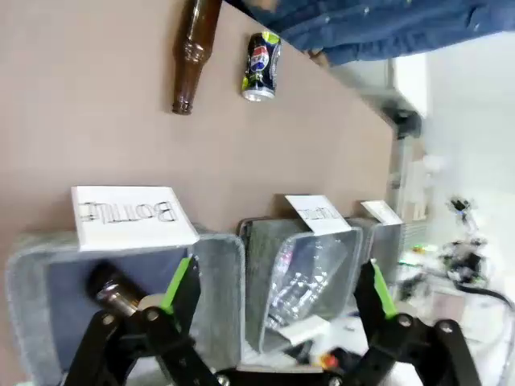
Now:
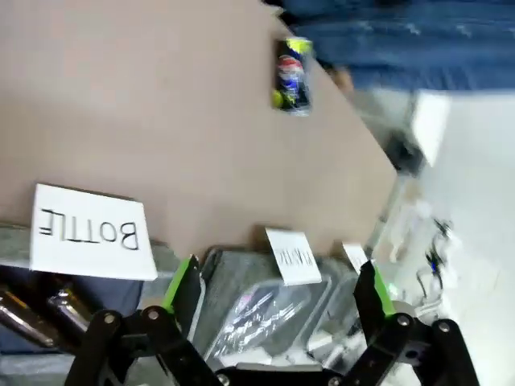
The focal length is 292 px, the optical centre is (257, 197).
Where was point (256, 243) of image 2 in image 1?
[281, 212]
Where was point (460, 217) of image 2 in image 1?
[470, 160]
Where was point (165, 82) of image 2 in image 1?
[162, 80]
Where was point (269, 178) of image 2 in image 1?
[275, 149]
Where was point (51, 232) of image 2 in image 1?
[93, 217]
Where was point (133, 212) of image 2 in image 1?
[164, 194]
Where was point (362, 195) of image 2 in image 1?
[366, 152]
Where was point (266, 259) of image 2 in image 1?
[294, 221]
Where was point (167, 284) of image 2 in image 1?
[209, 261]
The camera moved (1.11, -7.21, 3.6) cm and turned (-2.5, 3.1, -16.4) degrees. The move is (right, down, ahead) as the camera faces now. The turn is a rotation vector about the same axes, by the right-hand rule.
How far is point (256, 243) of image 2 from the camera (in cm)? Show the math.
In image 1: (281, 212)
Lens distortion: small
With the camera's turn undone = (281, 212) rotated by (2.5, -3.1, 16.4) degrees = (262, 203)
Parallax in y = 203 - 243 = -40 px
Pixels from centre = 203 - 197 = 6 px
Depth = (focal length * move down - pixels from centre * move ahead) / parallax = (292 * (-7.21) - 6 * 3.6) / (-40) = (-2105.32 - 21.6) / (-40) = -2126.92 / (-40) = 53.2 cm
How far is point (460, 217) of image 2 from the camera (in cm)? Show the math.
In image 1: (470, 160)
Lens distortion: too large to triangulate
Depth: about 274.0 cm
